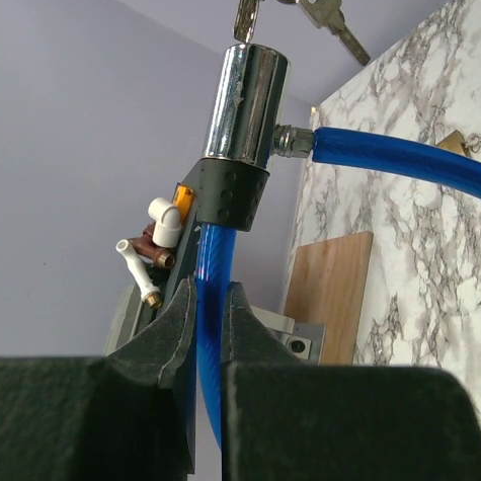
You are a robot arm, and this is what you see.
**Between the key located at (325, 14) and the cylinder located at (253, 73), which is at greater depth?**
The key.

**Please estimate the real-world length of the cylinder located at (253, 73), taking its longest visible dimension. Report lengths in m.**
About 0.038 m.

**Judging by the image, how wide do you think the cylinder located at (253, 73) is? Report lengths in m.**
About 0.021 m.

